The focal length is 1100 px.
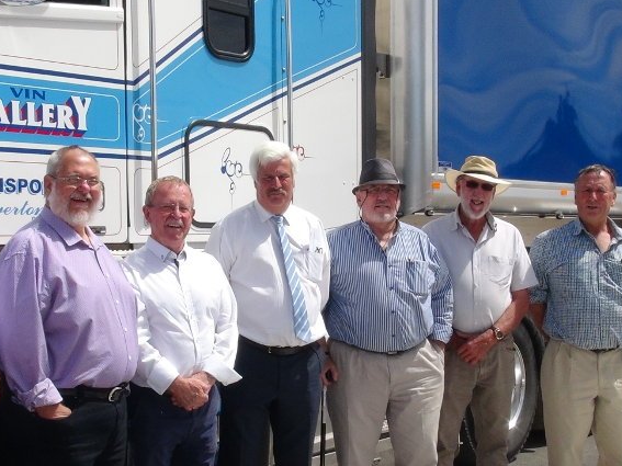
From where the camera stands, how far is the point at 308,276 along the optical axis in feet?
15.6

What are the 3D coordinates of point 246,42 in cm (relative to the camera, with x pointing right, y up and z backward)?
(-30, 89, -511)

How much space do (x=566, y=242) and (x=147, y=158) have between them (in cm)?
220

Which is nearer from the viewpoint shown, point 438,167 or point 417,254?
point 417,254

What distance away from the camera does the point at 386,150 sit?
622 cm

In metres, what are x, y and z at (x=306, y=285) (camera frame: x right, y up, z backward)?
(-0.02, -0.23, -4.72)

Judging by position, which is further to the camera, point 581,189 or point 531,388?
point 531,388

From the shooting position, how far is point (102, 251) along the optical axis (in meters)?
3.95

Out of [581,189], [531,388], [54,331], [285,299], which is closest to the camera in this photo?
[54,331]

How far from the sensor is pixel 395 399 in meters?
5.03

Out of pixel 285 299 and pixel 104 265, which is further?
pixel 285 299

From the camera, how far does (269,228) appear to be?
466 centimetres

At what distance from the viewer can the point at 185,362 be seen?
418 centimetres

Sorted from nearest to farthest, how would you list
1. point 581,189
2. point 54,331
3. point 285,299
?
point 54,331 < point 285,299 < point 581,189

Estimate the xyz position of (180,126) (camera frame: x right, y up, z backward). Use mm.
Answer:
(-563, 458, -4725)

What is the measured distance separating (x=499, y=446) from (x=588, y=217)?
3.97ft

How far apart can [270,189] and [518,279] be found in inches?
61.9

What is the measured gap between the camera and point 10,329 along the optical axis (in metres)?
3.67

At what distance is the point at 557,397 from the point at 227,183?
199cm

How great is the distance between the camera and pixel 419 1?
6230 mm

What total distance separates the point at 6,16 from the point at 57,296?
1114 mm

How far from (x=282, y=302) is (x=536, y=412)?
322 centimetres

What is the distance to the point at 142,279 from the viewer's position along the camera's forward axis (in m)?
4.18
